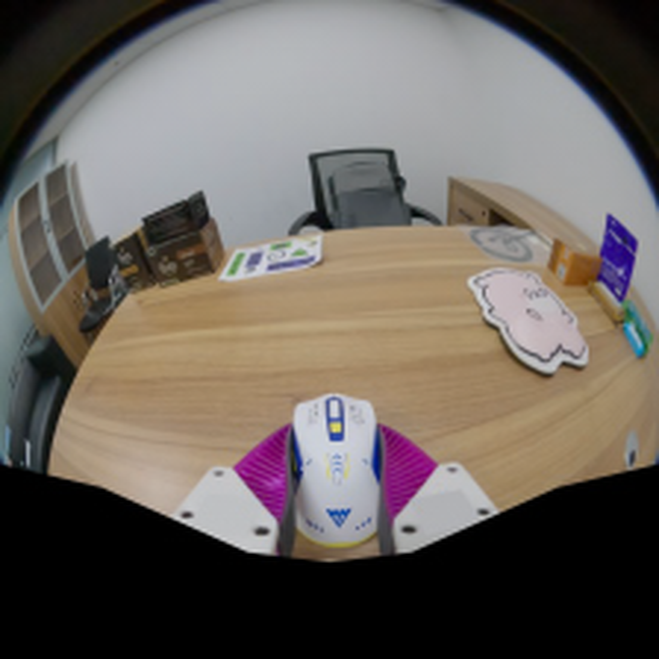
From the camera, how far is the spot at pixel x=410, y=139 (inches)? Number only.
46.9
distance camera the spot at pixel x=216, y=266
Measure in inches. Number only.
19.5
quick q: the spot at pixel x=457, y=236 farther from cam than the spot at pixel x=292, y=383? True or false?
True.
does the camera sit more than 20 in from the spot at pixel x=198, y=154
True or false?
True.
